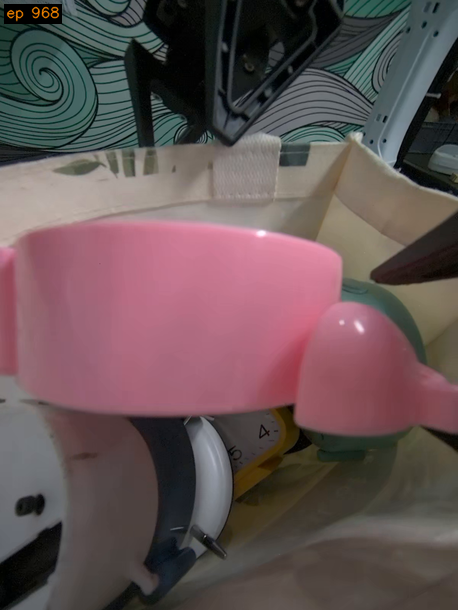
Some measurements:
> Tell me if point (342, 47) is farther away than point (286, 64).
Yes.
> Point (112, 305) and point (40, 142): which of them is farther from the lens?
Point (40, 142).
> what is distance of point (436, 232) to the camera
65 mm.
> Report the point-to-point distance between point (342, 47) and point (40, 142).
677 mm.
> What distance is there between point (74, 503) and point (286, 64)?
206 mm.
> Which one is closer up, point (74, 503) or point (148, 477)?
Point (74, 503).
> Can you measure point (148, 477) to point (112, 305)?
86 mm.
